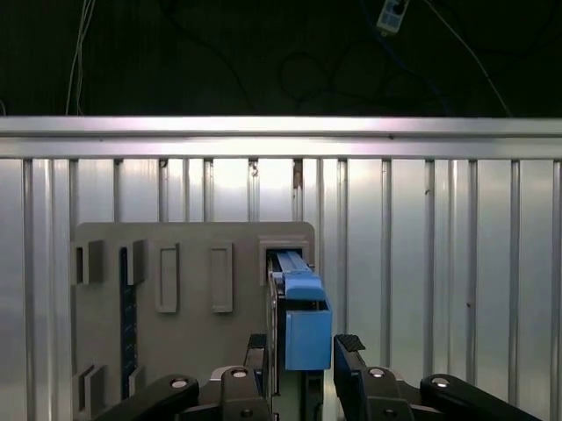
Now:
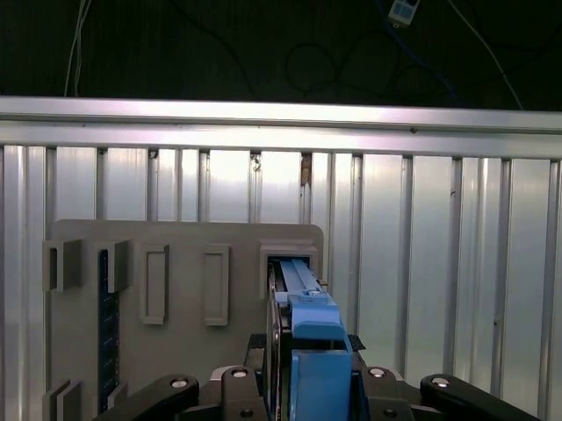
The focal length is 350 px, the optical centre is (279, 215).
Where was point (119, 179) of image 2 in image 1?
[134, 186]
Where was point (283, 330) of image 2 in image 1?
[279, 296]
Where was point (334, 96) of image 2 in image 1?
[326, 102]
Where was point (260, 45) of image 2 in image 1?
[254, 55]
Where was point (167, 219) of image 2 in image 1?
[176, 220]
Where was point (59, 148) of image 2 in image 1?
[80, 160]
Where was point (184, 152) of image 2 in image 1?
[191, 161]
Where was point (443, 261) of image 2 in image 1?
[420, 251]
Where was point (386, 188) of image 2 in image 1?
[369, 188]
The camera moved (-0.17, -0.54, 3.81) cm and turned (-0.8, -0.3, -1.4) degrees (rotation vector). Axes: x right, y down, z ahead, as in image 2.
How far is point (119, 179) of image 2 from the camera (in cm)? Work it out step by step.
Same point in image 1: (134, 186)
Lens distortion: small
Corrected for the turn = (134, 186) rotated by (0.8, 0.3, 1.4) degrees = (137, 178)
Shift in x = 137 - 119 = 18 px
Pixels from centre = 137 - 279 = -142 px
Depth = (focal length * move right - pixels from centre * move ahead) / shift = (350 * (-0.17) - (-142) * 3.81) / 18 = (-59.5 - (-541.02)) / 18 = 481.52 / 18 = 26.8 cm
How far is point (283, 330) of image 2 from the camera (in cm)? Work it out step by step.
Same point in image 1: (279, 296)
Lens distortion: small
Corrected for the turn = (279, 296) rotated by (0.8, 0.3, 1.4) degrees = (279, 291)
Shift in y = 291 - 330 = -39 px
Pixels from centre = 291 - 215 = 76 px
Depth = (focal length * move down - pixels from centre * move ahead) / shift = (350 * (-0.54) - 76 * 3.81) / (-39) = (-189 - 289.56) / (-39) = -478.56 / (-39) = 12.3 cm
